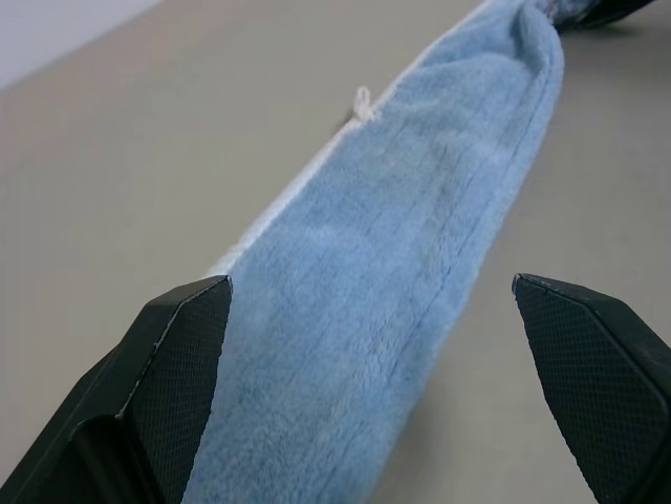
Guess how far the surface at (431, 334) is from the lens.
Options: 49.0 centimetres | 8.5 centimetres | 27.3 centimetres | 15.2 centimetres
15.2 centimetres

Distance from the cloth seen at (399, 210) to the surface at (535, 46)?
Options: 15.9 centimetres | 30.1 centimetres | 57.0 centimetres
15.9 centimetres

Can you tell if the cloth seen at (399, 210) is more than 10 centimetres away from the camera?
Options: No | Yes
Yes

How far does the surface at (535, 46) lie from the point of view of this shot?
Options: 46.5 centimetres | 14.0 centimetres | 25.5 centimetres
25.5 centimetres

So which is further, the surface at (532, 147) or the surface at (622, 324)?
Options: the surface at (532, 147) | the surface at (622, 324)
the surface at (532, 147)

Am I right that the surface at (461, 106) is closer to the camera than the surface at (529, 333), or not?
Options: Yes | No
No

Can you tell how far the surface at (144, 428) is from the camera?
Options: 6.1 centimetres | 9.8 centimetres
6.1 centimetres

Give me the direct distance from the surface at (622, 324) to the surface at (431, 334).
Options: 8.5 centimetres | 3.9 centimetres
8.5 centimetres

